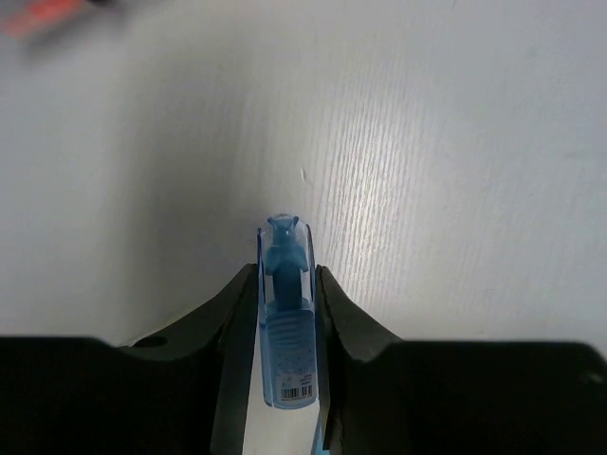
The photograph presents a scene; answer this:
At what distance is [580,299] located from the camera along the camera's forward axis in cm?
22.5

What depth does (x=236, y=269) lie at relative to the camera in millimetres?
213

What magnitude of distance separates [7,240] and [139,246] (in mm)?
73

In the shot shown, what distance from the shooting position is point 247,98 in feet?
0.652

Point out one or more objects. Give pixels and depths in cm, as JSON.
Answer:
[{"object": "stubby light blue marker", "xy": [286, 314], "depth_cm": 13.6}]

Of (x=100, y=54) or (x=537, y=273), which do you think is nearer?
(x=100, y=54)

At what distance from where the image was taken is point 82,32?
0.190m

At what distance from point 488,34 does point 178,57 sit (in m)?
0.167

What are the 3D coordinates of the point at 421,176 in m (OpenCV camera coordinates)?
(0.066, -0.032, 0.209)

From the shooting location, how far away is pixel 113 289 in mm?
212

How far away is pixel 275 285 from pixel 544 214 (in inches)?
6.83

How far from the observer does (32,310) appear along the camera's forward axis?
212mm

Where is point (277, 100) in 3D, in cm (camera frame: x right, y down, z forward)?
(-1.4, -7.2, 19.9)

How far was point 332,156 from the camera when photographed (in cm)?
20.5

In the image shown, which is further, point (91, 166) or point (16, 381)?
point (91, 166)

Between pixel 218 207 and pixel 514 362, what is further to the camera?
pixel 218 207

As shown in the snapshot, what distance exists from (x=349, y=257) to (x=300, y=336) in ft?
0.285

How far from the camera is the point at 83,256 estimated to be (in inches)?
8.19
